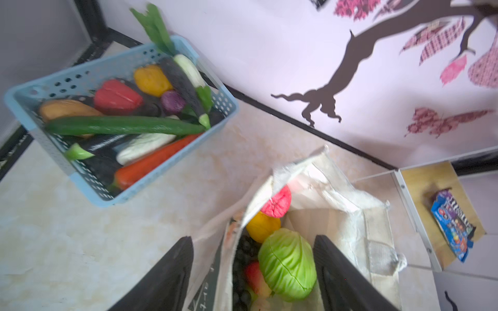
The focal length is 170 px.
If this photo were mirrored side-to-side, on which side of centre would the grocery bag @ x=331, y=198 be: left or right?
=> Left
Suppose the picture is shown in a mirror. Does the grocery bag @ x=331, y=198 then appear on the right?
=> No
